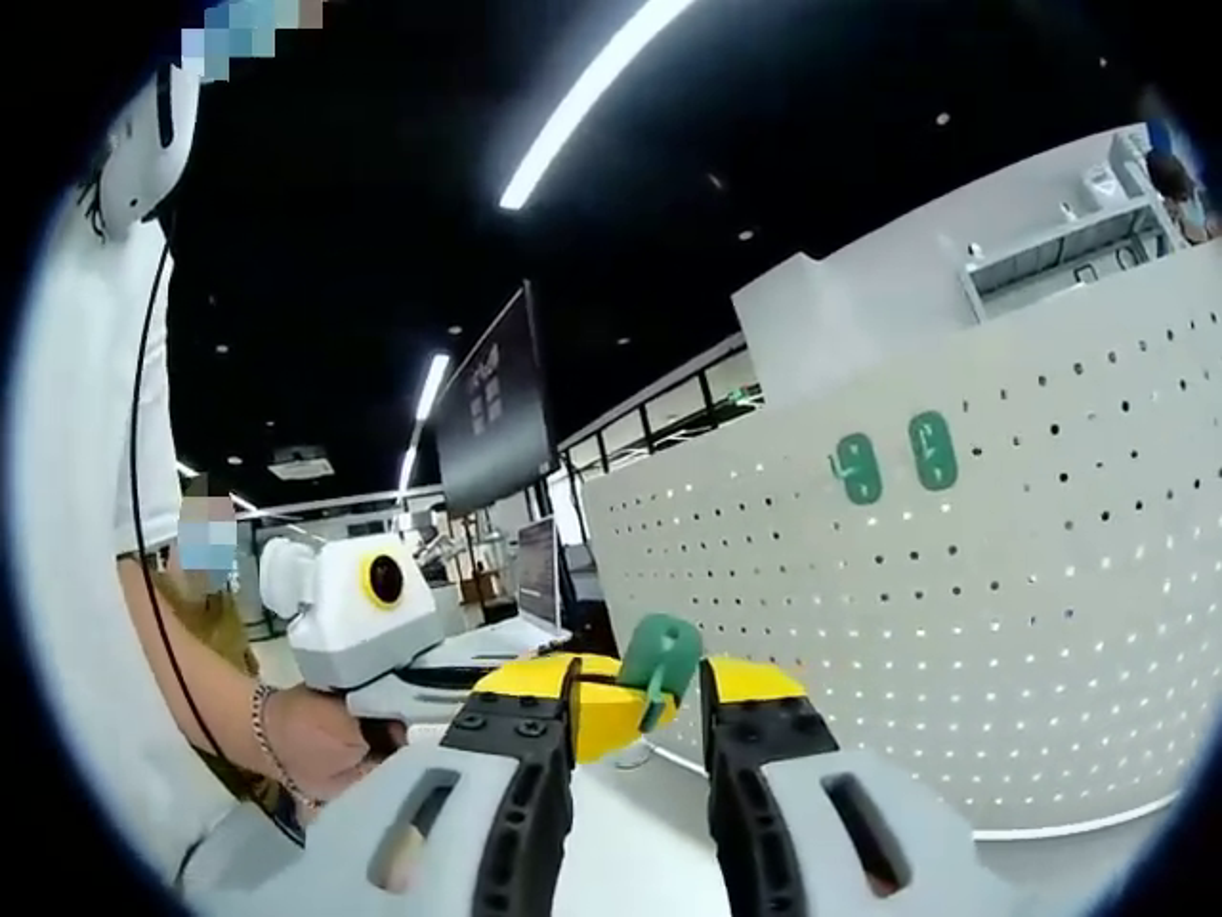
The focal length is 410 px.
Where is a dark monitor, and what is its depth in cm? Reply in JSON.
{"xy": [537, 562], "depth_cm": 89.1}
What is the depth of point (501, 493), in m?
0.79
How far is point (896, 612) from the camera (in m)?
0.21
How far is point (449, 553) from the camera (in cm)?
443.5
